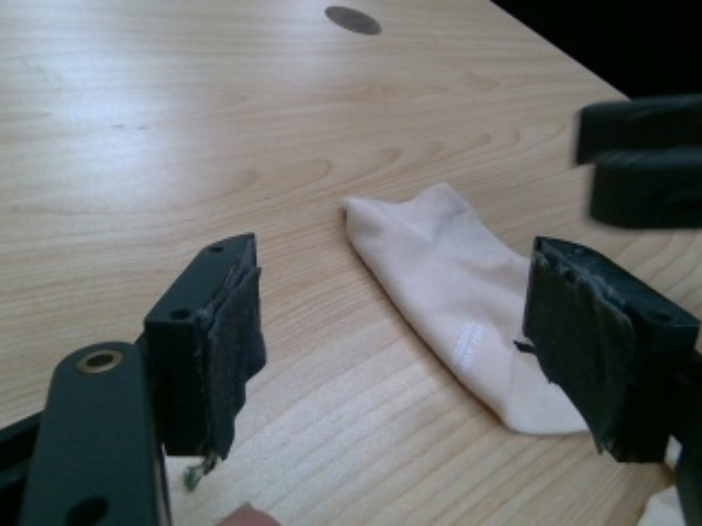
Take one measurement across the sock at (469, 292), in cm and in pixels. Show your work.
Physical size ≈ 12.7 cm
Opposite edges: (398, 205), (582, 430)
Size in the image = √((582 - 398)² + (430 - 205)²) = 291 px
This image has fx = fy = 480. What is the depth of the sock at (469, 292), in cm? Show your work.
Depth = focal length × physical size / size in the image = 480 × 12.7 / 291 = 20.9 cm
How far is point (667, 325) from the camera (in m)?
0.07
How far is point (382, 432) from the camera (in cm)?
15.8
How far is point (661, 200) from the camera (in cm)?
13.5
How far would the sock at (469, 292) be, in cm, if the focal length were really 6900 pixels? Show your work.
Depth = focal length × physical size / size in the image = 6900 × 12.7 / 291 = 301.1 cm
